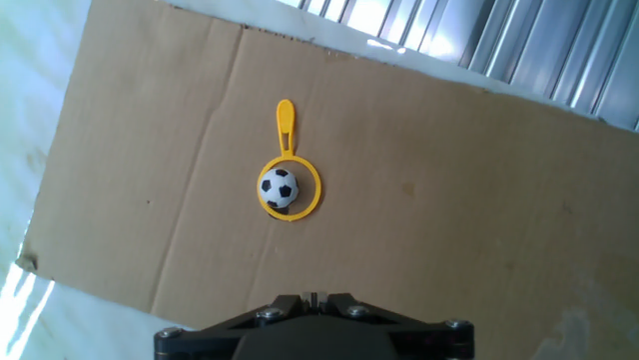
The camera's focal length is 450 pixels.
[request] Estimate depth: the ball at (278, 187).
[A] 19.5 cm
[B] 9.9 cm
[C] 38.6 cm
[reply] C
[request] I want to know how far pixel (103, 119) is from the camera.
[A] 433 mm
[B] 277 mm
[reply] A
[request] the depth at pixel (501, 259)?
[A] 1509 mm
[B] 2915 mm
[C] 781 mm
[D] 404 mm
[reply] D
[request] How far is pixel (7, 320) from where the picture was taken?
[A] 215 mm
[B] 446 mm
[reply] B
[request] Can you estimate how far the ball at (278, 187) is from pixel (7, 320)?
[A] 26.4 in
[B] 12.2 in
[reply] B
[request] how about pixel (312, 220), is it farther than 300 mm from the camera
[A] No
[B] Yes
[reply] B
